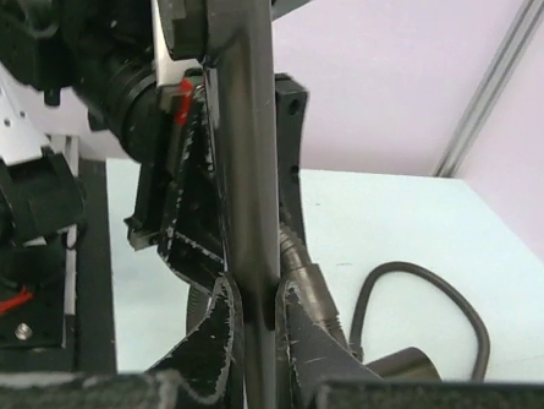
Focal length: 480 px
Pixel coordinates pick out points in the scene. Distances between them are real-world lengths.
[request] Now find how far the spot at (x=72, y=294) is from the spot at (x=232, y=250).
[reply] Approximately 17.3 inches.
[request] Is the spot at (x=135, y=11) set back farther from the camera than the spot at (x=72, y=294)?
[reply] Nope.
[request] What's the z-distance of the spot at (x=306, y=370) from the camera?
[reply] I'd estimate 3.1 inches.
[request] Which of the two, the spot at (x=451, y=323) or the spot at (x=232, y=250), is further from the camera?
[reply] The spot at (x=451, y=323) is the farther one.
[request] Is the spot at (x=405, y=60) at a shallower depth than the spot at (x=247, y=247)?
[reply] Nope.
